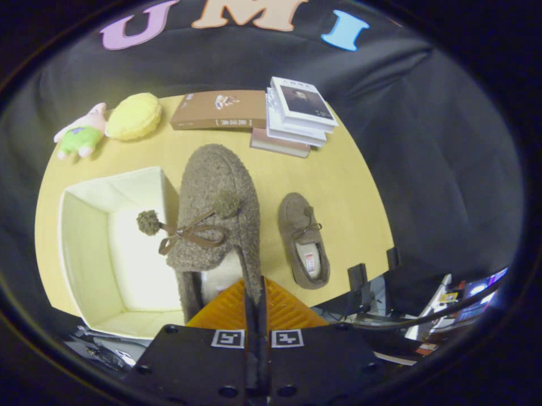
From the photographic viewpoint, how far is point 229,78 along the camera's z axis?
0.579 meters

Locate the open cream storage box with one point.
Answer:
(84, 248)

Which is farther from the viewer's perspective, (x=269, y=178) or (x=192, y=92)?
(x=192, y=92)

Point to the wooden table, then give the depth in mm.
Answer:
(344,186), 522 mm

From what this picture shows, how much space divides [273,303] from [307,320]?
29 mm

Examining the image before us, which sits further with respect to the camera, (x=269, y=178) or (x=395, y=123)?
(x=395, y=123)

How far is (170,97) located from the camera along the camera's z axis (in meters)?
0.487

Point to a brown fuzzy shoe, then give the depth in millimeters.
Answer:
[214,209], 123 millimeters

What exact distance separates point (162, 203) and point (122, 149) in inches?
14.54

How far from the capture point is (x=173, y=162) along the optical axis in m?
0.406

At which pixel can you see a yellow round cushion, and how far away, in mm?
(134,117), 336 mm

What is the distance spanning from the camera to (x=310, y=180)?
1.619 ft

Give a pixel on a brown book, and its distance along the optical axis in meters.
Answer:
(221, 110), 0.437 meters

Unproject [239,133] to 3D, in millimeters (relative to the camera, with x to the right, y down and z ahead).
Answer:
(-88, -230, 492)

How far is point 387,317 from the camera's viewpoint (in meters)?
0.876

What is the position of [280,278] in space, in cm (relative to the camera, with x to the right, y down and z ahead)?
(2.4, 18.9, 37.2)

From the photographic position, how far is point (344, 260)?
431 mm

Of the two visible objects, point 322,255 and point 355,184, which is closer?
point 322,255

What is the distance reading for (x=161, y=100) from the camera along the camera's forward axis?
0.473 meters

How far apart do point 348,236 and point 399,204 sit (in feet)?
2.268

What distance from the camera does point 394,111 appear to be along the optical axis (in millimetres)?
706

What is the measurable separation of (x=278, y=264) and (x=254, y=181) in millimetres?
229
